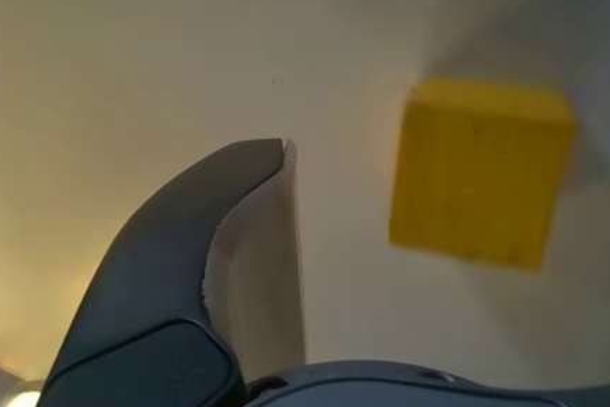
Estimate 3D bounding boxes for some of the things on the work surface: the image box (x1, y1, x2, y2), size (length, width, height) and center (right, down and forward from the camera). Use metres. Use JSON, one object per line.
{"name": "yellow cube", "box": [388, 77, 576, 269], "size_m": [0.039, 0.039, 0.040], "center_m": [0.048, -0.012, 0.154]}

